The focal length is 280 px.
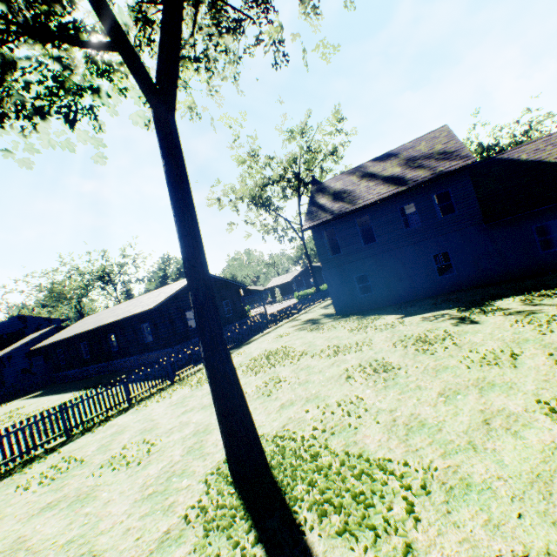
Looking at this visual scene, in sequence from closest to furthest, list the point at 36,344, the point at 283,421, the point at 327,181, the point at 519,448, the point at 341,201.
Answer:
the point at 519,448 < the point at 283,421 < the point at 341,201 < the point at 327,181 < the point at 36,344

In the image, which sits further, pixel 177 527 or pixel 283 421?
pixel 283 421

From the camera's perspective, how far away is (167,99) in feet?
17.1

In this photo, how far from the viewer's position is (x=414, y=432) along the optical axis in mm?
4980

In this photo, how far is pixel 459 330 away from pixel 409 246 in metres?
9.40

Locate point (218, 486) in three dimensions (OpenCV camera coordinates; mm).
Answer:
(-1100, 3789, 5062)

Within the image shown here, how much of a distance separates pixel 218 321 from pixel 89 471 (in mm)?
5984

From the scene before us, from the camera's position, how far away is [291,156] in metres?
31.7

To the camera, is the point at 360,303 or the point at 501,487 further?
the point at 360,303

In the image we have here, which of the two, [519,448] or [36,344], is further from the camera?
[36,344]

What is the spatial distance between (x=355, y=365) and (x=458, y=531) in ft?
20.1

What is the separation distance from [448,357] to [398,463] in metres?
4.50

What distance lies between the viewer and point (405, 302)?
18.2 m

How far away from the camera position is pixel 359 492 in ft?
13.2

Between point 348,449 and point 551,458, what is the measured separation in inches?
110

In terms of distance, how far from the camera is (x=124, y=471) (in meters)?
6.66

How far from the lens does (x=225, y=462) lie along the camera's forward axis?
573cm

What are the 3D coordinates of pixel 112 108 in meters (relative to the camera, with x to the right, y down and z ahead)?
(-6.21, -6.37, 10.43)

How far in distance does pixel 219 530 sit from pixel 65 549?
9.28 ft

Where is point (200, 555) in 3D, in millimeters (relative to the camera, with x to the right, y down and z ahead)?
(-1044, 3717, 3734)

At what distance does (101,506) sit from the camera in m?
5.52

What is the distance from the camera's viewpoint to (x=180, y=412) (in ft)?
31.5

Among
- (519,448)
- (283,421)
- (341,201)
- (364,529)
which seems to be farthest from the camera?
(341,201)
